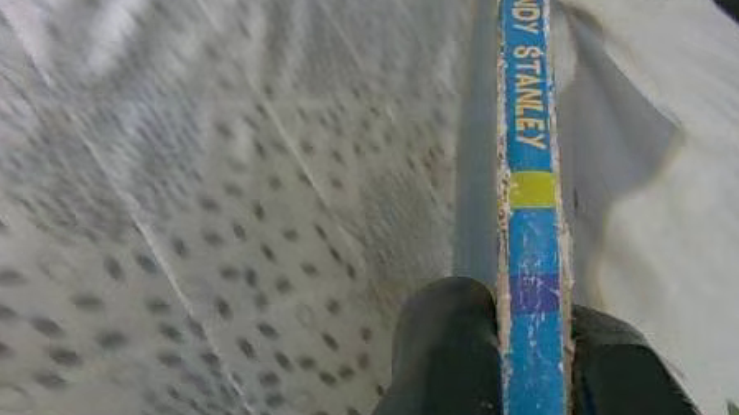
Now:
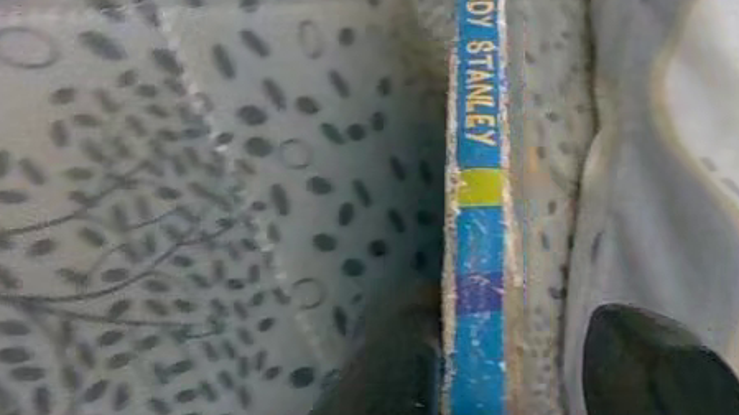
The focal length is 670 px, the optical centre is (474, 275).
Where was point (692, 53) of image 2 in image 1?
[614, 255]
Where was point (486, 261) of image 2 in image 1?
moved
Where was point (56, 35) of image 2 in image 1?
[144, 359]
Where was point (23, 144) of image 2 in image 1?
out of view
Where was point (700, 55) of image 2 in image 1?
[626, 252]
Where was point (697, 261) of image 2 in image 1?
out of view
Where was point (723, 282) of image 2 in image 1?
out of view
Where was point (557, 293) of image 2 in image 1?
out of view
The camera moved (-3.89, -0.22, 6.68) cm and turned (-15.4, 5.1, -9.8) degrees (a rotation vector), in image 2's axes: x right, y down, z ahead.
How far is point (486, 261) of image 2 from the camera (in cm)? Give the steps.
In image 1: it moved, so can't triangulate
Depth: about 8.8 cm
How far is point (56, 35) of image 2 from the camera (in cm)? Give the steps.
In image 1: (144, 359)
Lens distortion: small
Without the rotation = (144, 359) rotated by (15.4, -5.1, 9.8) degrees = (66, 111)
Shift in y = 111 - 35 = 76 px
Pixels from centre = 111 - 275 = -164 px
Depth = (focal length * move down - pixels from centre * move ahead) / shift = (670 * (-0.22) - (-164) * 6.68) / 76 = (-147.4 - (-1095.52)) / 76 = 948.12 / 76 = 12.5 cm
